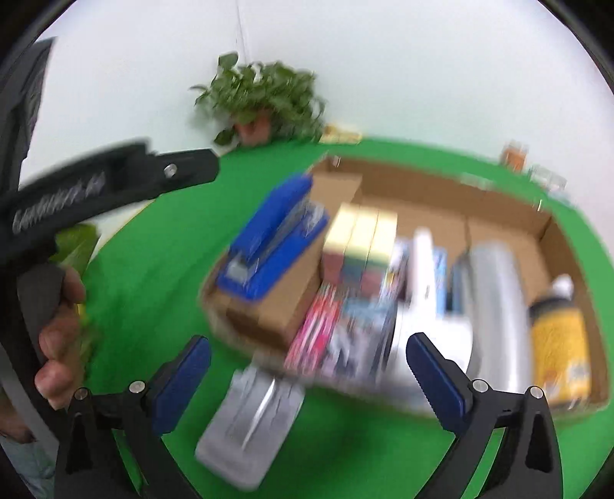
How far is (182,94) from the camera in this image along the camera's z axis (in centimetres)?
50.7

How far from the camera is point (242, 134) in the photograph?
74.1 centimetres

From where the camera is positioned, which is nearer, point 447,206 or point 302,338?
point 302,338

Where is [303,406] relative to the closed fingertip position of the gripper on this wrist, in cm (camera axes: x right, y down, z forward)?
(-0.5, 8.0, 4.9)

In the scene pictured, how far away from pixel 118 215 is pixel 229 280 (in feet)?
1.786

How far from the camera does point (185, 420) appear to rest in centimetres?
17.2

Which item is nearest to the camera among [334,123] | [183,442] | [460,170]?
[183,442]

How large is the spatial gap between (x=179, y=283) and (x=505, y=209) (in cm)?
54.8

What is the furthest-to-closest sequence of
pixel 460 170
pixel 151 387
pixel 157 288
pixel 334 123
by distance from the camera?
pixel 334 123 > pixel 460 170 > pixel 157 288 > pixel 151 387

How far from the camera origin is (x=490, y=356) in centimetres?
12.9

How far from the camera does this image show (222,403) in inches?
6.94

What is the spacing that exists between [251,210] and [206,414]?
1.091 feet

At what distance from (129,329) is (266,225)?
24.5 cm

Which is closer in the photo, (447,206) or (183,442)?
(183,442)

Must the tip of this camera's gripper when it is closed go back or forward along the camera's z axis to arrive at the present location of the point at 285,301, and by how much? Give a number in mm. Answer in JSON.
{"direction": "forward", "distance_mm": 55}

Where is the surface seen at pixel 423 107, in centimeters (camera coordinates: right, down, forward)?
(40.1, -56.2, 61.9)

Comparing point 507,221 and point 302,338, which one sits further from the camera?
point 507,221

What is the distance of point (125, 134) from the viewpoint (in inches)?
16.41

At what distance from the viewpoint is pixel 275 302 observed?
0.606 feet

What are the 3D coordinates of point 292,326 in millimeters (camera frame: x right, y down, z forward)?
(-12, 46, 183)

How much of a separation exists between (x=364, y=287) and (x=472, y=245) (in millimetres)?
217

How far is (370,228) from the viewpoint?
0.208 meters

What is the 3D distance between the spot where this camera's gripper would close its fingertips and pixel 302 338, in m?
0.070

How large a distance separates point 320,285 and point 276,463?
167mm

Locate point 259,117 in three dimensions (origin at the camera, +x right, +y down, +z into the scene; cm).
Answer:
(-16.4, -51.4, 68.4)

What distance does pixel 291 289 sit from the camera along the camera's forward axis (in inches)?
7.53

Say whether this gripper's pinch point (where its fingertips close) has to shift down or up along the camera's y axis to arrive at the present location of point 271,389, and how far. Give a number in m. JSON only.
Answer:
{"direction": "down", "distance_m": 0.065}
